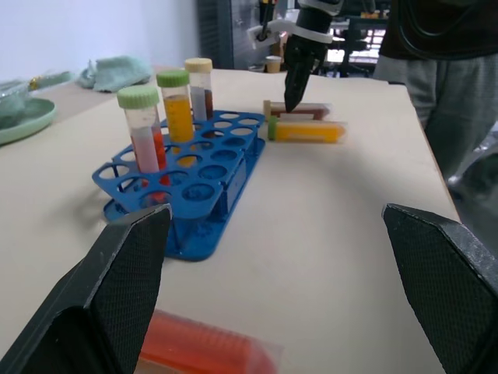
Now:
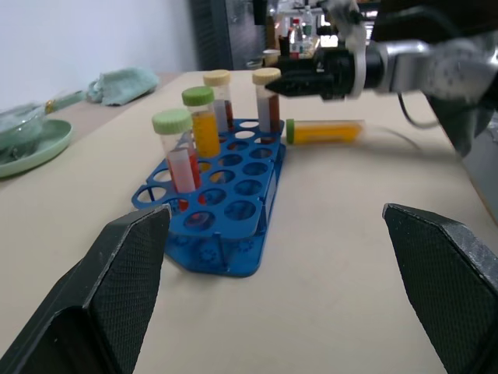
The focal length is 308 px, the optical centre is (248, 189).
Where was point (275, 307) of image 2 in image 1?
[220, 293]
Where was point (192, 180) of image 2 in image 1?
[156, 160]
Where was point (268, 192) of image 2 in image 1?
[233, 179]
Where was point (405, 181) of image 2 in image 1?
[378, 184]
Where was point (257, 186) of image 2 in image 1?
[222, 172]
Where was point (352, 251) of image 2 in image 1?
[312, 245]
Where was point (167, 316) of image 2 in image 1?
hidden
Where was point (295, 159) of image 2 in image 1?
[273, 154]
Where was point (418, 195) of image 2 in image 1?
[389, 197]
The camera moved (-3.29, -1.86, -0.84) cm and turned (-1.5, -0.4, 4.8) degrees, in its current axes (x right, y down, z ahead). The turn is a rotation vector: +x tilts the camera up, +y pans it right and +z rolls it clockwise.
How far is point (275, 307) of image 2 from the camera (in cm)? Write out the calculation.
Match in image 1: (220, 293)
Lens distortion: small
Corrected for the turn = (220, 293) rotated by (1.5, 0.4, -4.8) degrees = (231, 286)
Parallax in x = 231 − 275 = -44 px
Pixels from centre = 231 − 248 = -17 px
Depth = (focal length × move right − pixels from centre × move ahead) / parallax = (308 × (-3.29) − (-17) × (-0.84)) / (-44) = (-1013.32 − 14.28) / (-44) = -1027.6 / (-44) = 23.4 cm
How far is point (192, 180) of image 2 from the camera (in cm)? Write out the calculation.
Match in image 1: (156, 160)
Lens distortion: small
Corrected for the turn = (156, 160) rotated by (1.5, 0.4, -4.8) degrees = (156, 160)
Parallax in x = 156 − 192 = -36 px
Pixels from centre = 156 − 248 = -92 px
Depth = (focal length × move right − pixels from centre × move ahead) / parallax = (308 × (-3.29) − (-92) × (-0.84)) / (-36) = (-1013.32 − 77.28) / (-36) = -1090.6 / (-36) = 30.3 cm
